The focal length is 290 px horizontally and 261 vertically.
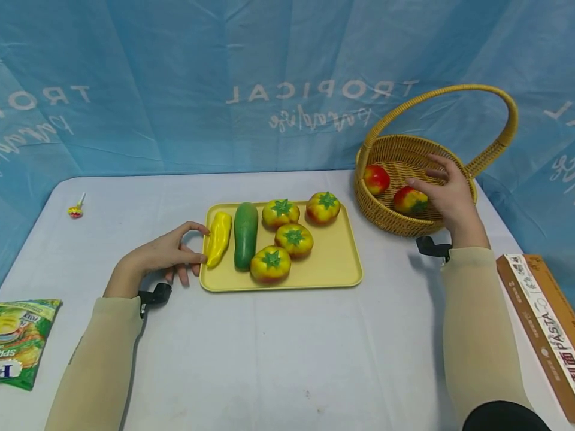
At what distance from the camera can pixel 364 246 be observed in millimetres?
595

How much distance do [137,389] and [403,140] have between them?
2.467 ft

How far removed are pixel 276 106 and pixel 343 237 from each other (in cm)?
32.7

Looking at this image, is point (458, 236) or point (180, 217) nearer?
point (458, 236)

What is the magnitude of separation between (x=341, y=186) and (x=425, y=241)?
23.1cm

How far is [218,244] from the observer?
54.8 cm

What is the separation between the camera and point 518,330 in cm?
51.6

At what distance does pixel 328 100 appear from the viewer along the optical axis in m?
0.590

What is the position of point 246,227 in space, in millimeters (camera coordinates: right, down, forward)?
(-82, 25, 561)

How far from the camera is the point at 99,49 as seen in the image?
45.5cm

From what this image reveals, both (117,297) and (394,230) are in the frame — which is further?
(394,230)

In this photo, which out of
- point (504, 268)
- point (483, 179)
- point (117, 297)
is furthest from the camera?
point (483, 179)

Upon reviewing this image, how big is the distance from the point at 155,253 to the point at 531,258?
2.209 ft

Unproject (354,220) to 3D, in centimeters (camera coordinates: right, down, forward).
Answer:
(14.1, 1.2, 63.3)

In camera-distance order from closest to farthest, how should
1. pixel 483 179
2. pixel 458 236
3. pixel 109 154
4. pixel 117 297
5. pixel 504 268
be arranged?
pixel 117 297
pixel 458 236
pixel 504 268
pixel 109 154
pixel 483 179

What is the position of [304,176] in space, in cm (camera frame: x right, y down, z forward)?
(4.1, -10.9, 73.4)

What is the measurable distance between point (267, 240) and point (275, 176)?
0.221 meters

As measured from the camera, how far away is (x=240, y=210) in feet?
1.945

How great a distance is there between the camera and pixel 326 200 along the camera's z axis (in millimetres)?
589

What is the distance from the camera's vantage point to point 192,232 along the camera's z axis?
0.583m

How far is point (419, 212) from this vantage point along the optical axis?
0.631 meters

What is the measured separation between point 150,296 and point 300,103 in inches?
19.37
